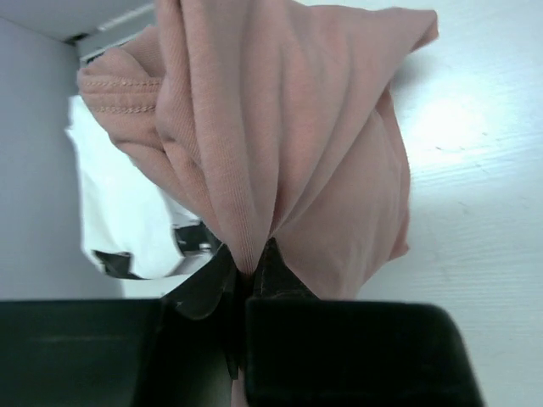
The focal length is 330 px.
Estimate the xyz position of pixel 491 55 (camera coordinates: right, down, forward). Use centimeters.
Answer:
(18.5, -12.4, 27.0)

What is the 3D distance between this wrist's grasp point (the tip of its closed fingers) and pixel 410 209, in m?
0.204

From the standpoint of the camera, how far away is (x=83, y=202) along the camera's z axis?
400 mm

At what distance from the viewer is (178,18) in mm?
111

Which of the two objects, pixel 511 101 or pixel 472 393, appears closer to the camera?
pixel 472 393

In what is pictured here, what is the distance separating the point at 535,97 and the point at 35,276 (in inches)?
20.32

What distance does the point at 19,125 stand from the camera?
0.380 m

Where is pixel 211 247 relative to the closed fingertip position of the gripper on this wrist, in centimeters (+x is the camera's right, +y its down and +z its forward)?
(-4.8, 2.3, 18.2)

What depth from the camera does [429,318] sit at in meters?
0.033

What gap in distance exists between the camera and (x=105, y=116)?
120 millimetres

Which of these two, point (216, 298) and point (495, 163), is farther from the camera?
point (495, 163)

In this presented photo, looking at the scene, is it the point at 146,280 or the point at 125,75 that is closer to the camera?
the point at 125,75

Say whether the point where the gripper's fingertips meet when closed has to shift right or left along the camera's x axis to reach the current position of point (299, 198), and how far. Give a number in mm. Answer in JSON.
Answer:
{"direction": "right", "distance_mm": 21}

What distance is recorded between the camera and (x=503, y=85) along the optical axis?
0.268m

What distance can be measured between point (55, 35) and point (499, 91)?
19.66 inches

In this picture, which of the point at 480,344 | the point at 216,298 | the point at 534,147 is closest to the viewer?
the point at 216,298

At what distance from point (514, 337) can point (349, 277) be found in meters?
0.196

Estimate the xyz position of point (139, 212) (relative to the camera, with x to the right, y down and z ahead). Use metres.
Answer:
(-0.141, 0.006, 0.373)

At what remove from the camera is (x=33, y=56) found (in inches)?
15.96

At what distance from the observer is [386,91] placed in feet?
0.954

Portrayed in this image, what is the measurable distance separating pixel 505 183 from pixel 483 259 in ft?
0.217

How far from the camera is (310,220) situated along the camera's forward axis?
0.178m

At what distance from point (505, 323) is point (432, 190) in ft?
0.421

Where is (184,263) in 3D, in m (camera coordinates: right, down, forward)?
(-0.085, 0.060, 0.353)

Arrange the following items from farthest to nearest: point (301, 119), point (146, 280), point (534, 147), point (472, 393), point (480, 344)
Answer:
1. point (146, 280)
2. point (480, 344)
3. point (534, 147)
4. point (301, 119)
5. point (472, 393)

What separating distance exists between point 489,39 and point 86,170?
431 mm

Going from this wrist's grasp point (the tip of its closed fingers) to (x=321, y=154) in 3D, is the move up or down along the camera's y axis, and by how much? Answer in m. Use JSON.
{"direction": "up", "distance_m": 0.041}
